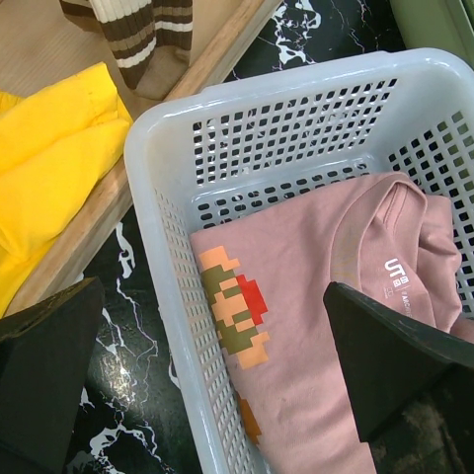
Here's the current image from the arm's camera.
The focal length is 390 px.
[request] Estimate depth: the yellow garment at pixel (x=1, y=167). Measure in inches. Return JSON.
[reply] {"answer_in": 10.5}
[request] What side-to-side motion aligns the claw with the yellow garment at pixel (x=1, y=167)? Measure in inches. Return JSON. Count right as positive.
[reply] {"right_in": -6.0}
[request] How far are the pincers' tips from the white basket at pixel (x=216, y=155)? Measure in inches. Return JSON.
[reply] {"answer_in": 7.1}
